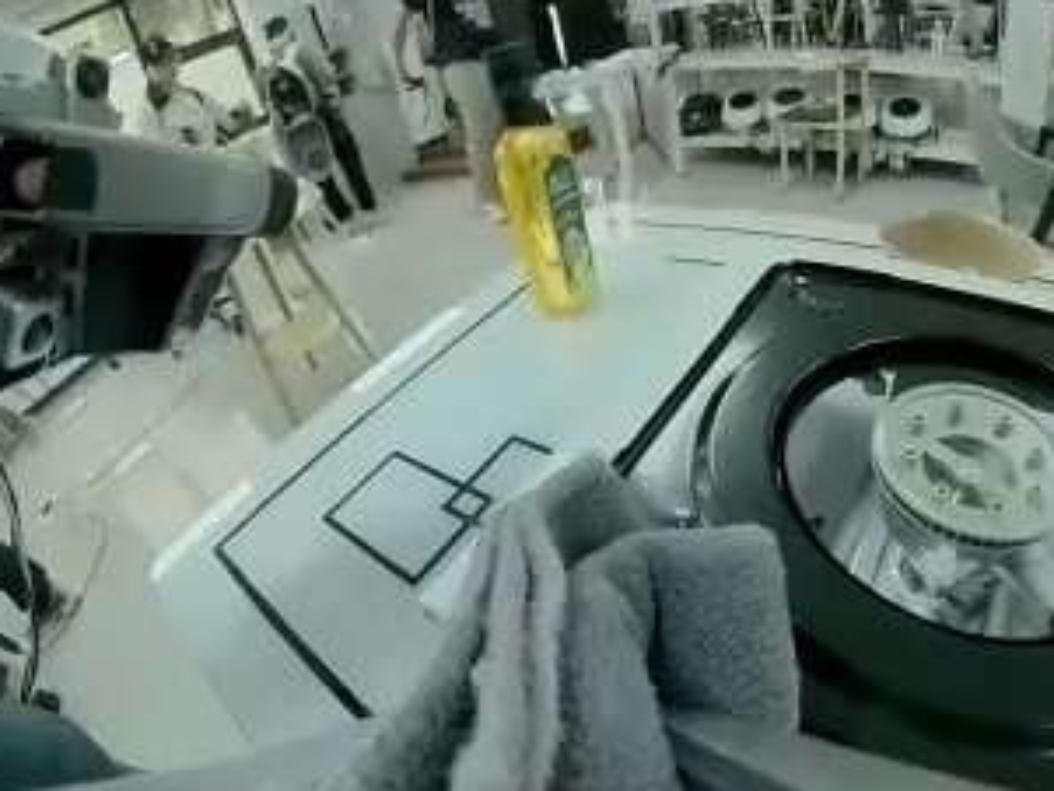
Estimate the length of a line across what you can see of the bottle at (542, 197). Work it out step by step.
Physical size ~ 14.7 cm
Edge pixels: (527, 128), (568, 313)
Apparent size = sqrt((568 - 527)**2 + (313 - 128)**2) = 189 px
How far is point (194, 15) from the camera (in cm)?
328.7
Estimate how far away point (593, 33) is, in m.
2.369
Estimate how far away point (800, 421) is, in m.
0.191
